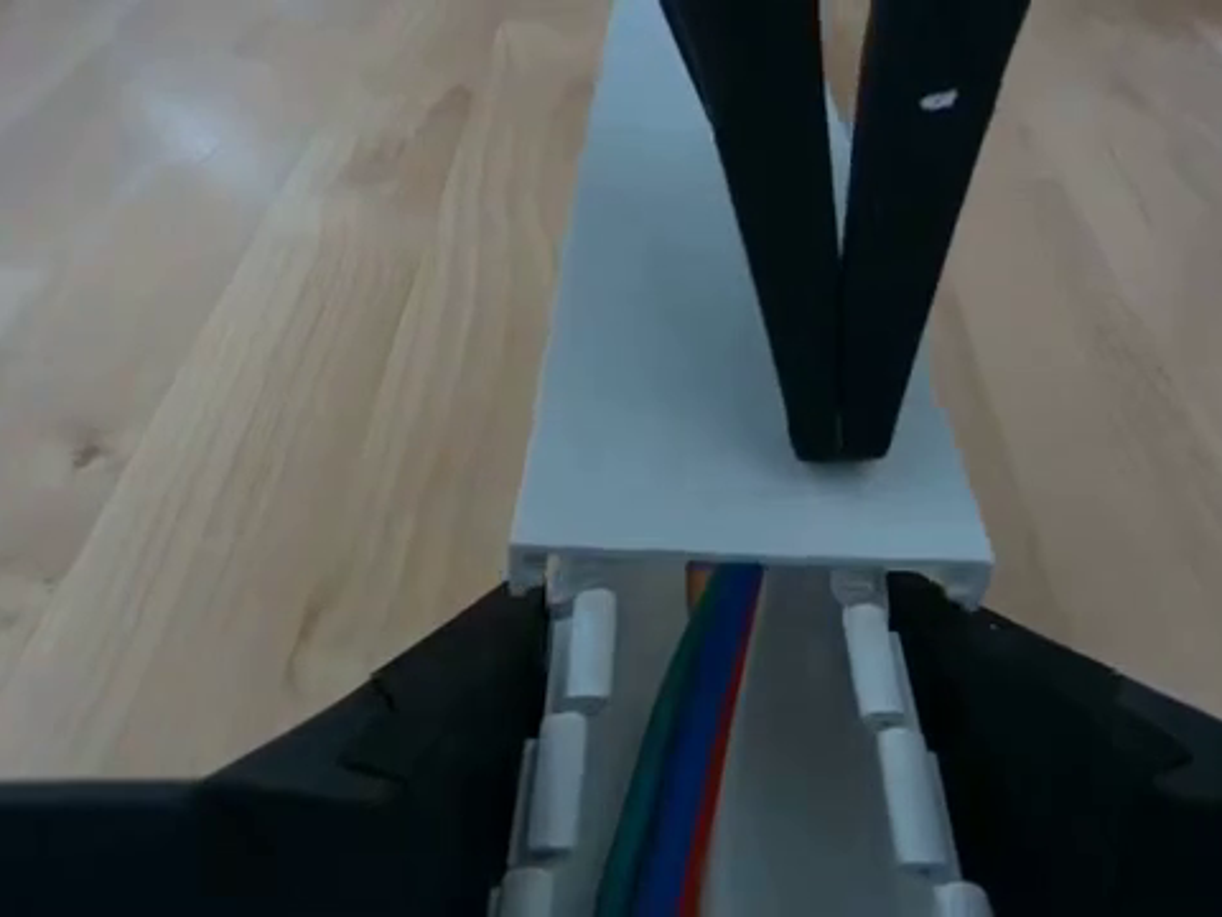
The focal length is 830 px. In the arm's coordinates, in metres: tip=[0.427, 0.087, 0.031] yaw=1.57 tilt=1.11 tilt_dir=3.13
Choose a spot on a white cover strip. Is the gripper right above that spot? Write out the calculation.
White cover strip: at (721, 383)
Spot straight below the gripper: (725, 610)
Gap right in the picture ≈ -0.001 m
Gap up in the picture ≈ 0.020 m
Picture right, in the arm's axes = (cos(yaw), sin(yaw)) = (cos(1.57), sin(1.57)) = (0.001, 1.000)
Picture up, in the arm's axes = (-sin(yaw), cos(yaw)) = (-1.000, 0.001)
Move = gap right × picture right + gap up × picture up = -0.001 × (0.001, 1.000) + 0.020 × (-1.000, 0.001) = (-0.020, -0.001) m
Target = tip + move = (0.427, 0.087) + (-0.020, -0.001) = (0.407, 0.086) m
Distance to move = √((-0.020)² + (-0.001)²) = 0.02002 m
Lined up (within 0.02 m)? 0.02002 ≥ 0.02, so no
